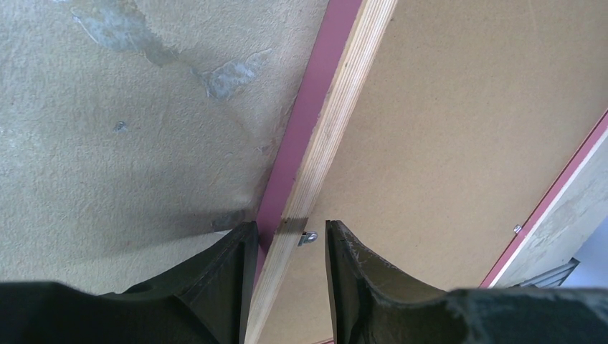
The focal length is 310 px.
Operator: What is the distance between the camera and the spot at (421,21) in centimetres?
Robot: 14.2 cm
Operator: Compared with the spot at (2,203), is the spot at (554,163) closer to the camera?
Robot: no
Operator: Which one is deeper in the image, the spot at (498,203) or the spot at (557,46)?
Robot: the spot at (498,203)
Operator: I'm wondering how far the spot at (557,46) is from the spot at (512,268). (in centimetres)
Robot: 35.4 cm
Operator: What's the distance to the spot at (56,206) from the camera position in centimetres?
Robot: 10.8 cm
Operator: Along the viewing direction, how far away is the spot at (512,268) in centimetres?
Robot: 45.0 cm
Operator: Please give distance of the spot at (498,203) from the spot at (421,21). (in centimetres)
Robot: 23.2 cm
